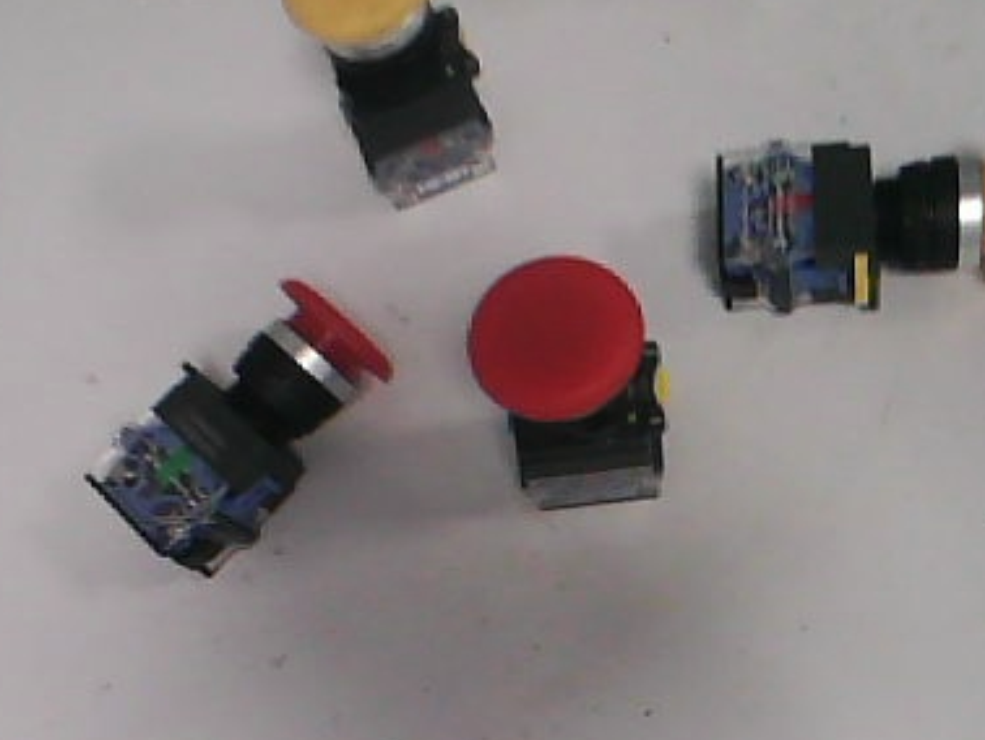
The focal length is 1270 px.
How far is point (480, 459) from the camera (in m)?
0.344
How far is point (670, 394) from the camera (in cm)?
34.1
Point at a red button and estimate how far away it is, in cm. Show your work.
Location: (561, 324)
Opposite edges: (495, 399), (617, 277)
Apparent span = √((617 − 495)² + (399 − 277)²) = 173 px
Physical span ≈ 3.7 cm
Distance = focal length × physical span / apparent span = 1270 × 3.7 / 173 = 27.2 cm
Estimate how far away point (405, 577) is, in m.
0.337
